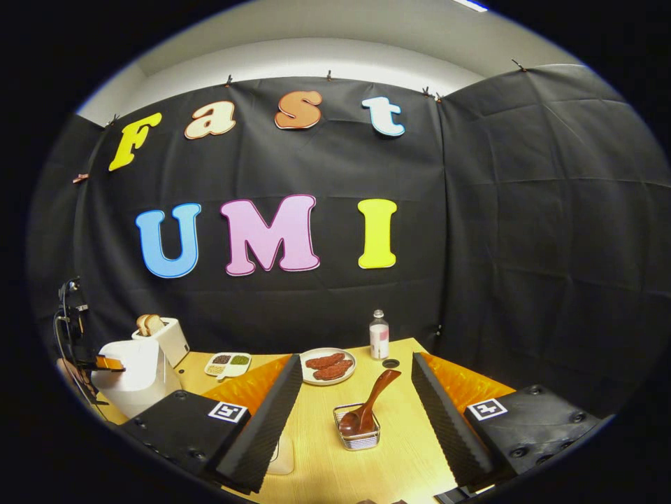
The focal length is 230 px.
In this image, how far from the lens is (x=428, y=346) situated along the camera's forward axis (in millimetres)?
969

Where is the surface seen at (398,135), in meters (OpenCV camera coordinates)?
(0.291, -0.653, 0.933)

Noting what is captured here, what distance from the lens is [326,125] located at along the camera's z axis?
0.848 m

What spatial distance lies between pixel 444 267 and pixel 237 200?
0.962 meters

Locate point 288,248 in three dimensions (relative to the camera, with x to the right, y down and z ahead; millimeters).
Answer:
(-175, -14, 819)

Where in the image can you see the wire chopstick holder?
(358, 438)

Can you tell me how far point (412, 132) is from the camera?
0.951 meters

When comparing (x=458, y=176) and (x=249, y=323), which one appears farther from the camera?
(x=458, y=176)

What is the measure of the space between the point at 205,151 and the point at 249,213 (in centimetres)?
37.8

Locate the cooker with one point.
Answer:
[131,374]

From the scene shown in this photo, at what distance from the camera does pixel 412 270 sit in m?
0.936

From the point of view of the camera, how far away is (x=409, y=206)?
929mm

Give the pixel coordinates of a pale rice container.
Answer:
(282, 454)

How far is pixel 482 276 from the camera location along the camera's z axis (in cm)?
78.8

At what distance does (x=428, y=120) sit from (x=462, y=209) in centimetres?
62.8

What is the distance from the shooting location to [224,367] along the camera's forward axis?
58.3 cm

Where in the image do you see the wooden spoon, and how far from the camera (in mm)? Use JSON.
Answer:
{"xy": [369, 406], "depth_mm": 313}

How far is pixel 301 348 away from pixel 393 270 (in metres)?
0.538

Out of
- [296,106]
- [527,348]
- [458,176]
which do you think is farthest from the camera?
[458,176]

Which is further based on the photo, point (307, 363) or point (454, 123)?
point (454, 123)

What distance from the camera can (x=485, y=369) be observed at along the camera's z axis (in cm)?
68.5
